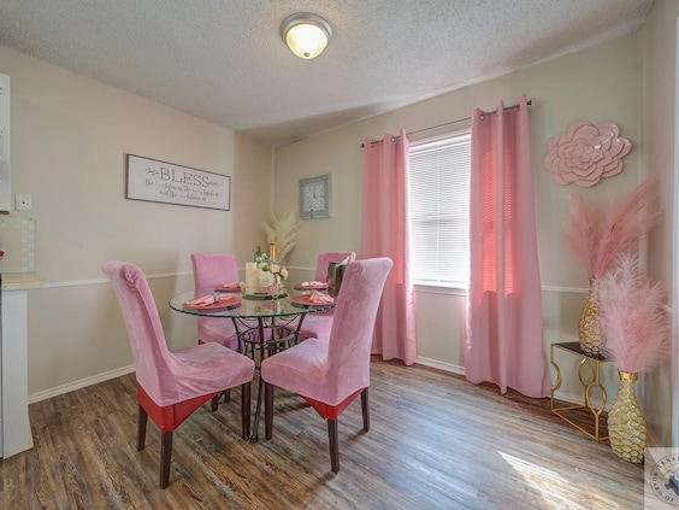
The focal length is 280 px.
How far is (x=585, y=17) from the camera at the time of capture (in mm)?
1773

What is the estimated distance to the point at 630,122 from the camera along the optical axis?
1.91m

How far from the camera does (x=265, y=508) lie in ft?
3.92

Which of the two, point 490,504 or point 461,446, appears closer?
point 490,504

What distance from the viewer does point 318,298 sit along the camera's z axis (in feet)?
5.87

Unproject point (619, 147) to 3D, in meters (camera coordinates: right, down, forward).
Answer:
(1.82, -0.70, 1.90)

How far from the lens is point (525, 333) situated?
215 centimetres

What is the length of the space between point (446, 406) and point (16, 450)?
2582mm

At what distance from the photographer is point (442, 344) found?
8.68 feet

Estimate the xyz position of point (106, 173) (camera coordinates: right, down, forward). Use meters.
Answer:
(-2.04, -0.71, 2.35)

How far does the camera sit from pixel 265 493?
1.27m

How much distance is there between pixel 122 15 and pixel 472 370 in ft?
11.4

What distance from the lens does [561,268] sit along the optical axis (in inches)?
83.9

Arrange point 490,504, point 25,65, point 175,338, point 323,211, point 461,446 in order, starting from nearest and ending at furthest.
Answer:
point 490,504
point 461,446
point 25,65
point 175,338
point 323,211

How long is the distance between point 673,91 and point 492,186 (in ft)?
3.25

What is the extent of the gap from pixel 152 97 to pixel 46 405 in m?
2.66

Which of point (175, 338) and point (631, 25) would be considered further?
point (175, 338)

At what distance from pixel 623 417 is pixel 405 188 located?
6.83 ft

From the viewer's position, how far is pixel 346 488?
1.31 meters

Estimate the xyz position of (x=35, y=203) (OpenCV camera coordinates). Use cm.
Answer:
(-227, -39, 199)

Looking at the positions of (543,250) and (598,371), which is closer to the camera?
(598,371)

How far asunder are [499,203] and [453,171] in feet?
1.85

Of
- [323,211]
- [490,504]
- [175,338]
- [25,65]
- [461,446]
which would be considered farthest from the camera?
[323,211]
